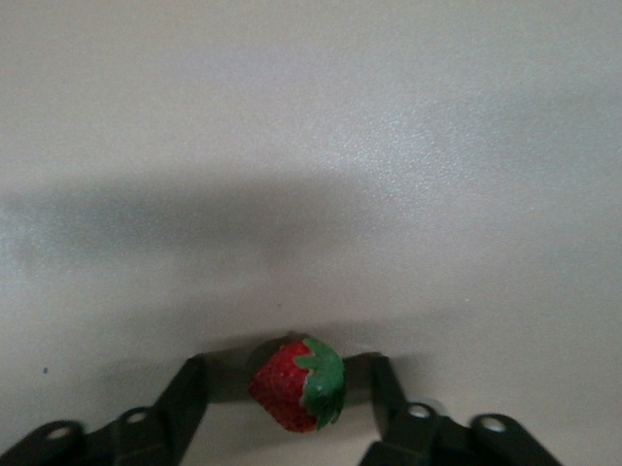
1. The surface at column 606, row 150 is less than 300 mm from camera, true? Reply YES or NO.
YES
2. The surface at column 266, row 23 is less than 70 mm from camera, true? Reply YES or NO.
NO
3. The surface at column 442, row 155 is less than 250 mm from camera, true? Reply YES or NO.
YES
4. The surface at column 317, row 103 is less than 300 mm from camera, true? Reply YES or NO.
YES
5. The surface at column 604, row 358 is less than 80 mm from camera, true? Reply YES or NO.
NO
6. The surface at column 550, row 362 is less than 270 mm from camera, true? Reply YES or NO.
YES
